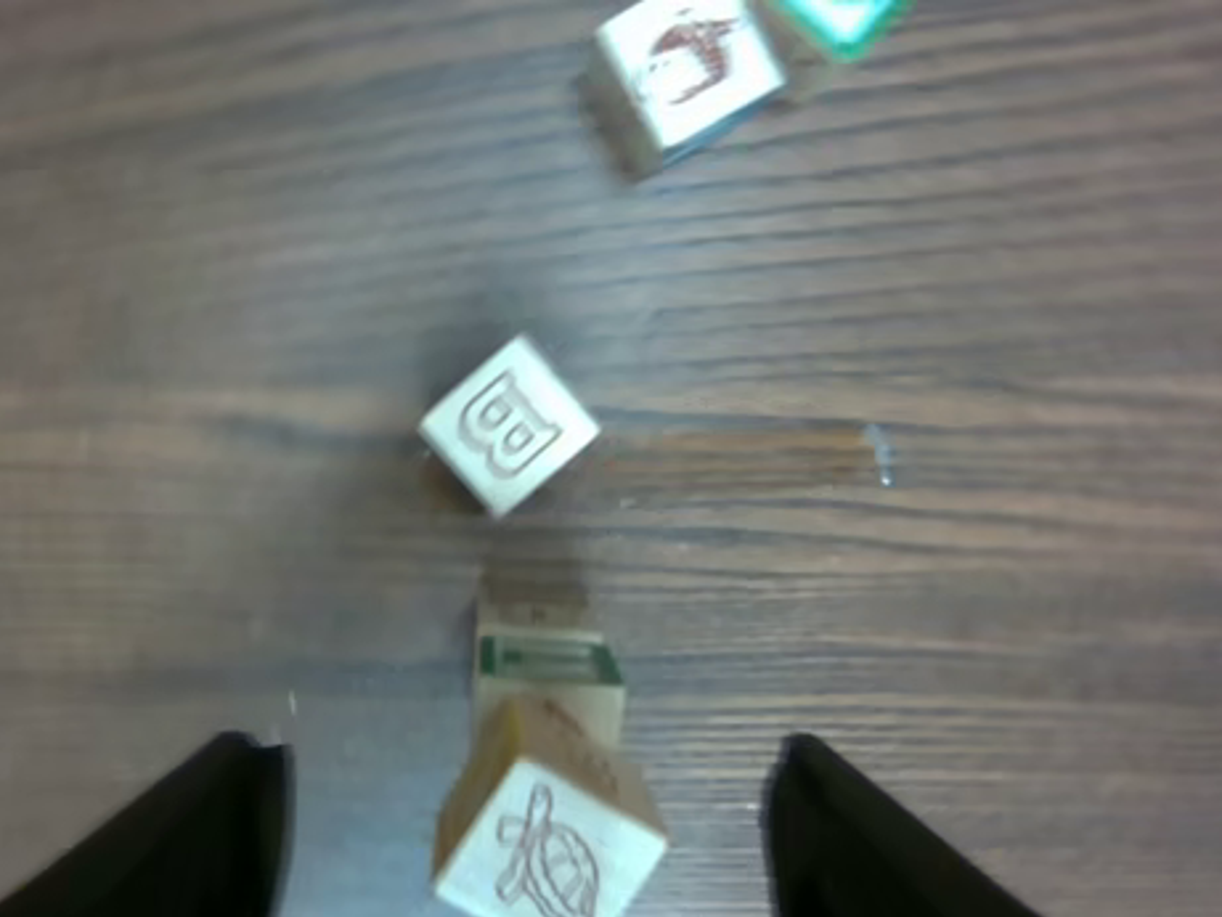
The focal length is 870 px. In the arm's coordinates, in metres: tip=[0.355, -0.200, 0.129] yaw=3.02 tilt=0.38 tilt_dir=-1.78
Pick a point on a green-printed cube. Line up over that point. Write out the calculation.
Green-printed cube: at (547, 658)
Where the gripper would land: (474, 564)
Gap right in the image ≈ 0.014 m
Gap up in the image ≈ -0.010 m
Image right, in the arm's axes = (cos(yaw), sin(yaw)) = (cos(3.02), sin(3.02)) = (-0.993, 0.121)
Image up, in the arm's axes = (-sin(yaw), cos(yaw)) = (-0.121, -0.993)
Move = gap right × image right + gap up × image up = 0.014 × (-0.993, 0.121) + (-0.010) × (-0.121, -0.993) = (-0.013, 0.012) m
New position = tip + move = (0.355, -0.200) + (-0.013, 0.012) = (0.342, -0.188) m
Distance to move = √((-0.013)² + 0.012²) = 0.018 m
Lined up before moving (within 0.02 m)? 0.018 < 0.02, so yes
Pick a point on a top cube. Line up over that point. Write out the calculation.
Top cube: at (552, 854)
Where the gripper would land: (474, 564)
Gap right in the image ≈ 0.012 m
Gap up in the image ≈ -0.033 m
Image right, in the arm's axes = (cos(yaw), sin(yaw)) = (cos(3.02), sin(3.02)) = (-0.993, 0.121)
Image up, in the arm's axes = (-sin(yaw), cos(yaw)) = (-0.121, -0.993)
Move = gap right × image right + gap up × image up = 0.012 × (-0.993, 0.121) + (-0.033) × (-0.121, -0.993) = (-0.008, 0.034) m
New position = tip + move = (0.355, -0.200) + (-0.008, 0.034) = (0.347, -0.166) m
Distance to move = √((-0.008)² + 0.034²) = 0.035 m
Lined up before moving (within 0.02 m)? 0.035 ≥ 0.02, so no
